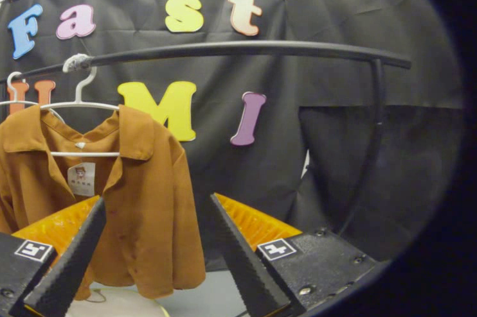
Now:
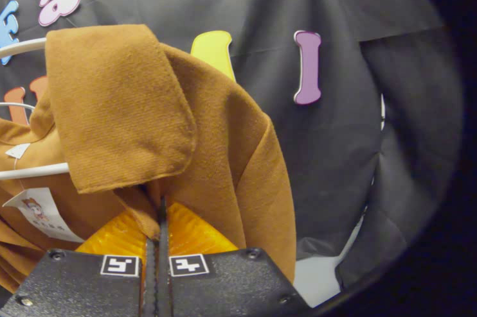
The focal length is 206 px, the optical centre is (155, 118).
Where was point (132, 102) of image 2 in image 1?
[137, 137]
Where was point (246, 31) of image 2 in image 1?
[209, 84]
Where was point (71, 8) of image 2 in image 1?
[86, 31]
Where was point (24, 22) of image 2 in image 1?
[43, 28]
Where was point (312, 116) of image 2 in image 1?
[245, 155]
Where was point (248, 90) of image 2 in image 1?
[195, 130]
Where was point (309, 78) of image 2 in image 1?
[246, 127]
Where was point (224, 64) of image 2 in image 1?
[185, 107]
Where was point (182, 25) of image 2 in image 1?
[164, 71]
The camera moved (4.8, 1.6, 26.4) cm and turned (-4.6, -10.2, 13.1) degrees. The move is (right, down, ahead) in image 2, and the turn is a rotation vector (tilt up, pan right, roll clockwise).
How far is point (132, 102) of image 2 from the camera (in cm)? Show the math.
Same point in image 1: (137, 137)
Lens distortion: small
Without the rotation = (137, 137) rotated by (4.6, 10.2, -13.1) degrees = (176, 120)
Shift in x = 176 - 132 = 44 px
Pixels from centre = 176 - 155 = 21 px
Depth = (focal length * move right - pixels from centre * move ahead) / shift = (206 * 4.8 - 21 * 26.4) / 44 = (988.8 - 554.4) / 44 = 434.4 / 44 = 9.9 cm
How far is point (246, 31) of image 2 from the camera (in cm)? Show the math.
Same point in image 1: (209, 84)
Lens distortion: too large to triangulate
Estimated depth: about 59.1 cm
